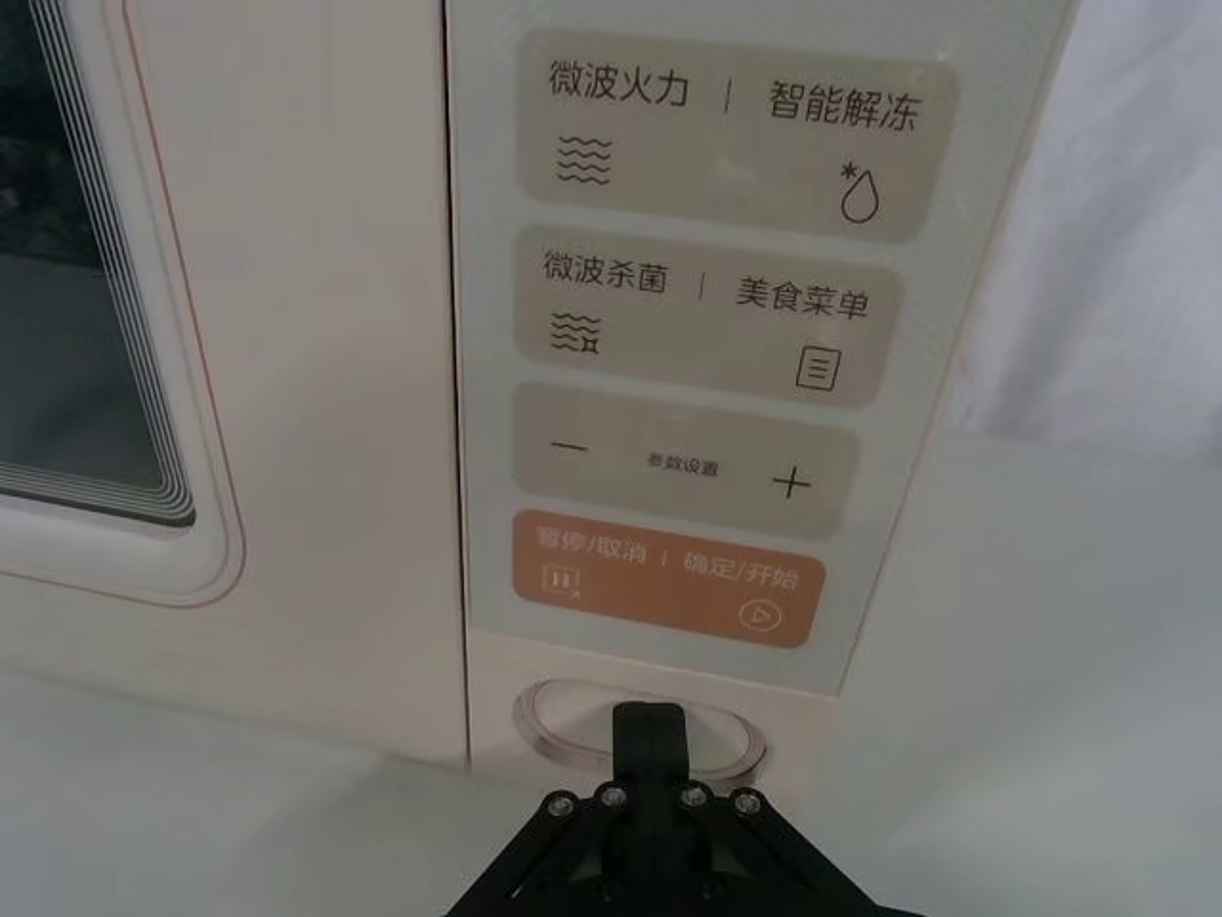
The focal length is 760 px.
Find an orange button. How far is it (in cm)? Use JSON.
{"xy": [583, 564], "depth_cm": 14.5}
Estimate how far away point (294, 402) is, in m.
0.139
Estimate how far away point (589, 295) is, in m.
0.117
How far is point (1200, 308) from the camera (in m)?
0.423
